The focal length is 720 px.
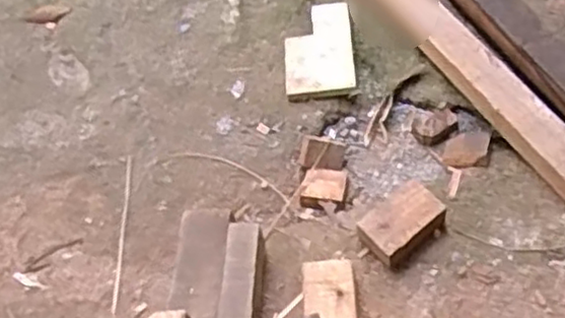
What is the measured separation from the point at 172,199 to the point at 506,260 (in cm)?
43.3

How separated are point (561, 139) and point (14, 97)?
2.566 feet

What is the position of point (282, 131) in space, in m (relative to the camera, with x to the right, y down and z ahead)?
(0.000, -0.039, 1.020)

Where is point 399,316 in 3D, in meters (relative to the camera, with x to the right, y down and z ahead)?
(0.134, 0.181, 0.832)

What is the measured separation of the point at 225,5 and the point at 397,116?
34.5cm

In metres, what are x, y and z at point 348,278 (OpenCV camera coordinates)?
(0.076, 0.137, 0.829)

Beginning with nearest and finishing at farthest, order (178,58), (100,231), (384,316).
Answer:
1. (384,316)
2. (100,231)
3. (178,58)

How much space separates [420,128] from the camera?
1009mm

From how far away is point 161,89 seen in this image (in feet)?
3.543

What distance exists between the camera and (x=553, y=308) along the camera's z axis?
81.9 cm

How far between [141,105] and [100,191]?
0.150 m

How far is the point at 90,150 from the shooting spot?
3.377ft

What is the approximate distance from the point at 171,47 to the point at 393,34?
341mm

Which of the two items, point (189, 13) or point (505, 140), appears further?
point (189, 13)

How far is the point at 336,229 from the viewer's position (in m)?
0.920

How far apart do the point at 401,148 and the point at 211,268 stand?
0.331 m

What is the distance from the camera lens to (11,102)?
1.101 metres

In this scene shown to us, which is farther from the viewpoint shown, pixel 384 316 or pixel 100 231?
pixel 100 231

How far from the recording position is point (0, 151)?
104.5 centimetres

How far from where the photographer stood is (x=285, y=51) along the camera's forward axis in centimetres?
108.9

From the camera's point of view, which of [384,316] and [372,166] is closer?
[384,316]

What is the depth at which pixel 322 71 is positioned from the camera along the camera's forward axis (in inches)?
41.53

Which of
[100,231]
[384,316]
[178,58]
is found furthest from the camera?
[178,58]
